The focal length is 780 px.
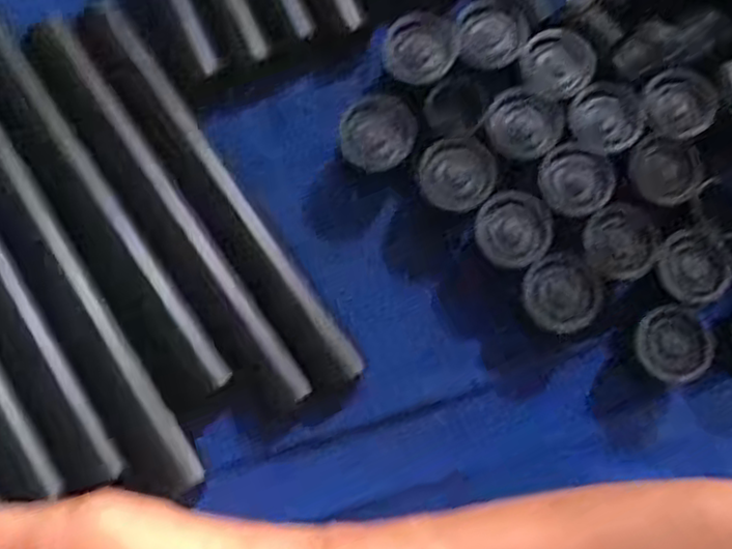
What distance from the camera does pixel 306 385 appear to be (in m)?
0.34

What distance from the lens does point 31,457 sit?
0.33 meters

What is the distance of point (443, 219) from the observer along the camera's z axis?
35.3 centimetres

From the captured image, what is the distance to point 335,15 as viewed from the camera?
1.252 ft

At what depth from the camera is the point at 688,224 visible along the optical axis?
0.35 meters

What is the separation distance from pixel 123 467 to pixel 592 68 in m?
0.28

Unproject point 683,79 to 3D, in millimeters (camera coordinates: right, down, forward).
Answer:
(150, -93, 369)

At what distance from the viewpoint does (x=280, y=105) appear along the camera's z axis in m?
0.37

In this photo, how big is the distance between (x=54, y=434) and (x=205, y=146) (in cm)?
14.4

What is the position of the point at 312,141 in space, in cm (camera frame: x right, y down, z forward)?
(-2.5, -6.2, 36.4)

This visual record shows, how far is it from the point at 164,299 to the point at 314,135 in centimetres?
10.2

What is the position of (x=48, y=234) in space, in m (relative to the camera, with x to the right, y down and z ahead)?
(-0.143, -0.018, 0.351)

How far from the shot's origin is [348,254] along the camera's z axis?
14.17 inches

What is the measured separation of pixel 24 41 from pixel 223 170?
0.11 m

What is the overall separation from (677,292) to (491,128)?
111 millimetres

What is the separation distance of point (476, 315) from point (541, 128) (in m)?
0.09

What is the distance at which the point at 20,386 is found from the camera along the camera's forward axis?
0.34 m

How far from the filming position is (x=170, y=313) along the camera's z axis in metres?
0.35
